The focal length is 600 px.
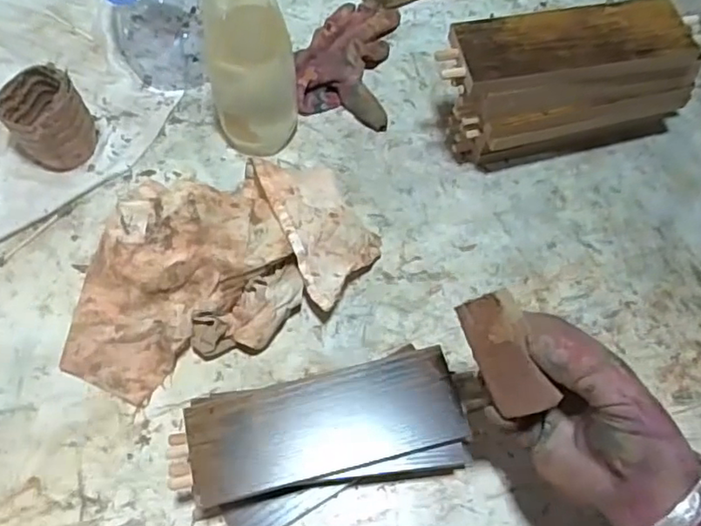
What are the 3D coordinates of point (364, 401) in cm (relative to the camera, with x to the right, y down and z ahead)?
(1.0, 9.8, 42.8)

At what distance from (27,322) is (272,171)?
0.789 feet

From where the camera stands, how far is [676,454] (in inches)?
12.16

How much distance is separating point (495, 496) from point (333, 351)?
16.1 centimetres

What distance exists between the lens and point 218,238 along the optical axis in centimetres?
48.7

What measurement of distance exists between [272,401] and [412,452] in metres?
0.10

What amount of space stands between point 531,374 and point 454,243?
8.73 inches

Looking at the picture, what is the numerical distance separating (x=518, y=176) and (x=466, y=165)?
0.168ft

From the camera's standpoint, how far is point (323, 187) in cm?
50.4

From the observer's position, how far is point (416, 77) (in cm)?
63.0

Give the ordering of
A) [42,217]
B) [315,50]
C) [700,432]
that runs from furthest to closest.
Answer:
[315,50] > [42,217] > [700,432]

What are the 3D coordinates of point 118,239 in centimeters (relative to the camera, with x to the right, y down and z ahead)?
(-18.3, -1.8, 46.7)

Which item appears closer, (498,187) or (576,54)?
(576,54)

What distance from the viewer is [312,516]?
434mm

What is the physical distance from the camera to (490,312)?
337 mm

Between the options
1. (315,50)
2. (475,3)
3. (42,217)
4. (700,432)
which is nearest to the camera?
(700,432)

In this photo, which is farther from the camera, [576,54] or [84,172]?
[84,172]

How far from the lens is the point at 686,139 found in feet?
2.01

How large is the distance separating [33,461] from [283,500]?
19.0cm

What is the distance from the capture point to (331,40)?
24.39 inches

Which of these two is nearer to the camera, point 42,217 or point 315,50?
point 42,217

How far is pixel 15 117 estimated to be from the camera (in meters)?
0.53

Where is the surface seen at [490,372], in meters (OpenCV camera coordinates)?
(0.079, 0.062, 0.343)
